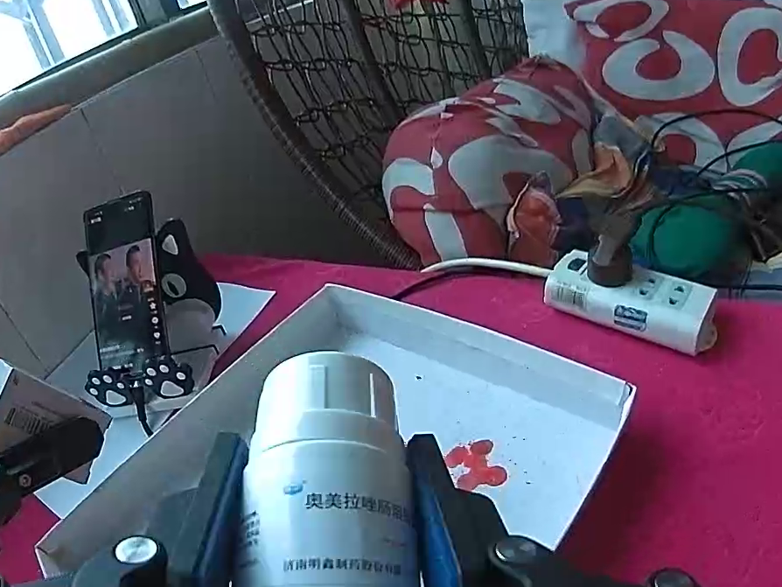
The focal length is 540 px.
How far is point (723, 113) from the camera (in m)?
0.53
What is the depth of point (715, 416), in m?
0.26
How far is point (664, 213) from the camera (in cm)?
43.3
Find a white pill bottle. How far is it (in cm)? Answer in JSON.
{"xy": [328, 547], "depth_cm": 8.4}
